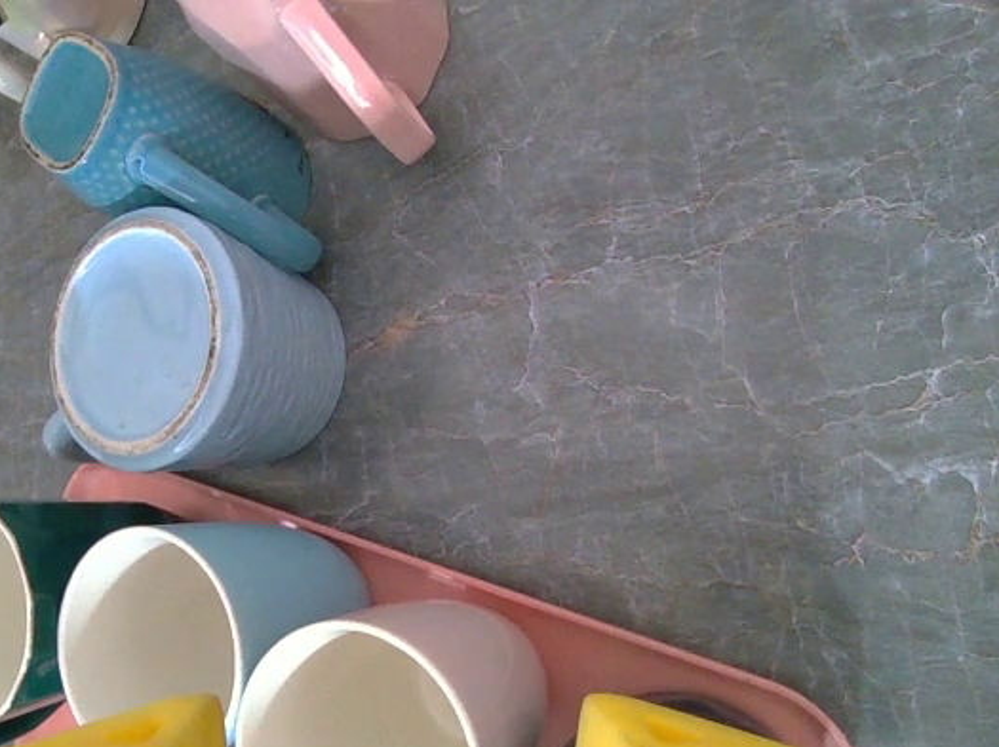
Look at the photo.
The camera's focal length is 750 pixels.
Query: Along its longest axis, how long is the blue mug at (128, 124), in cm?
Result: around 11.9 centimeters
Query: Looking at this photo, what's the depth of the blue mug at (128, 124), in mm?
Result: It's 273 millimeters away.
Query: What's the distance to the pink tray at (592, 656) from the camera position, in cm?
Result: It's 27.8 centimeters away.
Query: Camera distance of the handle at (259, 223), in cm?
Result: 29.4 centimeters, roughly.
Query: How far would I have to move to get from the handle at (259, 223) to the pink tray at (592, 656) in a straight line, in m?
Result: Best guess: 0.211 meters.
